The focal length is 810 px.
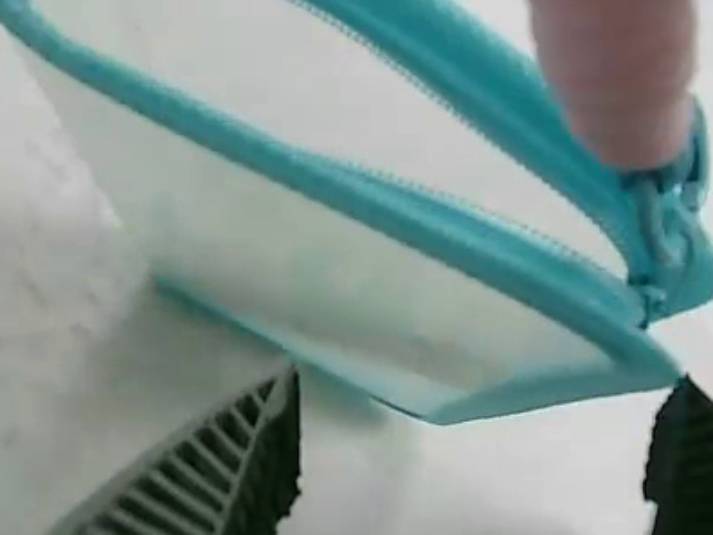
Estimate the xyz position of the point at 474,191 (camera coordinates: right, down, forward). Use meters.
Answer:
(0.051, -0.033, 0.353)

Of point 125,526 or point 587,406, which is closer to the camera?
point 125,526

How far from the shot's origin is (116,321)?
0.310 metres

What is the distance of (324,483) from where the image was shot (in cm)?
31.1

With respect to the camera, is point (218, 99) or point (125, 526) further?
point (218, 99)

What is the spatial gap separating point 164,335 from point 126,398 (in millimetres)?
27

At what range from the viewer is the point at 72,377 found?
301 millimetres

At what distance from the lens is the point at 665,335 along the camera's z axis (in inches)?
14.18

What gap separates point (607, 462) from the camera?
336 mm

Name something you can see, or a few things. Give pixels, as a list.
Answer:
- pouch (306, 202)
- pink sleeve (609, 24)

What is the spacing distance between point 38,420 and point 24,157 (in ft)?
0.337

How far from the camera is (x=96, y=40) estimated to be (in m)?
0.336

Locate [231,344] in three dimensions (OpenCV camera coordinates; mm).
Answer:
(-49, 30, 316)

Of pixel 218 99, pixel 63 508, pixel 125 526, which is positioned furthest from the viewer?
pixel 218 99

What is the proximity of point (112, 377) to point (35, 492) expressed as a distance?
1.82 inches

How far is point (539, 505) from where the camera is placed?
0.327m

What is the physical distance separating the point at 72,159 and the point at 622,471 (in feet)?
0.833

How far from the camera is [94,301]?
12.19 inches
